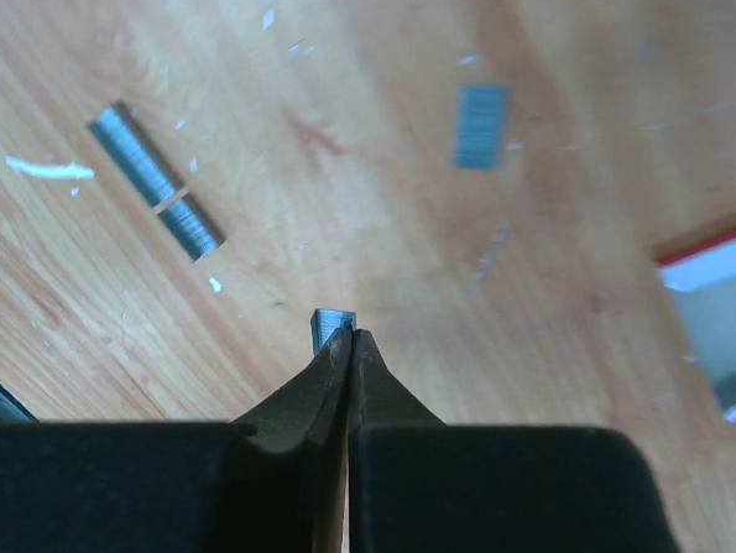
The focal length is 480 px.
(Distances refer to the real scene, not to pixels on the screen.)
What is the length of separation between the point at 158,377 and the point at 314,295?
0.089 meters

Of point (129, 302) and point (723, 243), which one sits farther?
point (129, 302)

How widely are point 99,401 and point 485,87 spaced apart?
0.716 ft

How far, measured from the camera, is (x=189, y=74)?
15.2cm

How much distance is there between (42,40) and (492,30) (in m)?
0.141

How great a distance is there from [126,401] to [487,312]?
172mm

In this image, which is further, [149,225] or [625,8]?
[149,225]

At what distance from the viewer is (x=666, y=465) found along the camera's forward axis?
0.647 feet

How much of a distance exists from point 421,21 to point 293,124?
0.049 metres

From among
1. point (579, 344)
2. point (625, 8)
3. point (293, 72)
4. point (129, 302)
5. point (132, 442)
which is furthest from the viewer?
point (129, 302)

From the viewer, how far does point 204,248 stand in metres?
0.179

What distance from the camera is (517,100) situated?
0.463ft

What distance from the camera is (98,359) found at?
0.217 m

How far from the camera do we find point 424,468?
3.2 cm

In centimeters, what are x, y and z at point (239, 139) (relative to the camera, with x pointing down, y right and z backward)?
(-4.5, -4.2, -15.9)

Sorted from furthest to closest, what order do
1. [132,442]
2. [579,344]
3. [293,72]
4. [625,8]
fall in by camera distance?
[579,344], [293,72], [625,8], [132,442]

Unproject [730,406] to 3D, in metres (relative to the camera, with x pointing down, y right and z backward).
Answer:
(0.046, 0.127, -0.166)

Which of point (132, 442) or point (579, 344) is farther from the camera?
point (579, 344)

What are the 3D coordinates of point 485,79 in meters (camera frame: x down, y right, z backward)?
(-0.057, 0.034, -0.140)

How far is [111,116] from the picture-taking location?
16.0 centimetres

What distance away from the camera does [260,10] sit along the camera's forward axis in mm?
140

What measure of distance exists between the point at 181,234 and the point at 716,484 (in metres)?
0.239

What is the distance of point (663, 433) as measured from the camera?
0.623 feet
